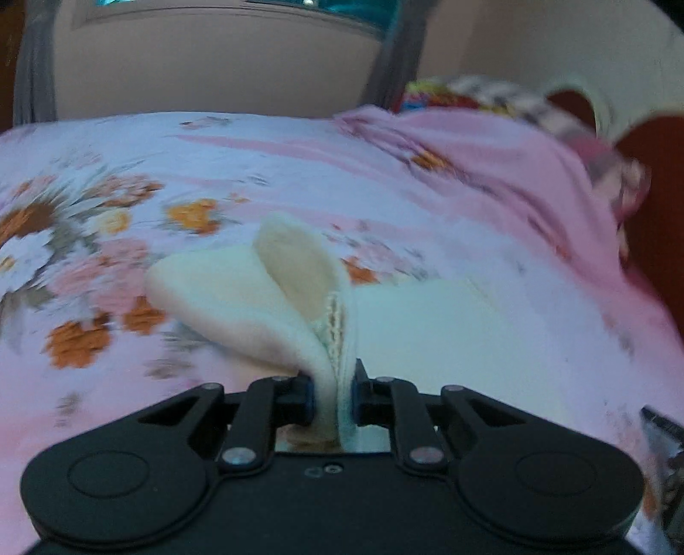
**Which of the two, the plain beige wall at pixel column 213, row 64 or pixel column 514, row 223, is further from the camera?
[A] pixel column 514, row 223
[B] the plain beige wall at pixel column 213, row 64**
[B]

**Which of the two, pixel column 589, row 308 or pixel column 260, row 36, is further from the camera?
[A] pixel column 589, row 308
[B] pixel column 260, row 36**
[B]

**Which of the two, pixel column 411, row 213 or pixel column 367, row 299, is further from the camera?
[A] pixel column 367, row 299
[B] pixel column 411, row 213**
[B]

**Which of the two, pixel column 339, row 498 or pixel column 99, row 154, is further from the camera?
[A] pixel column 99, row 154
[B] pixel column 339, row 498**
[A]

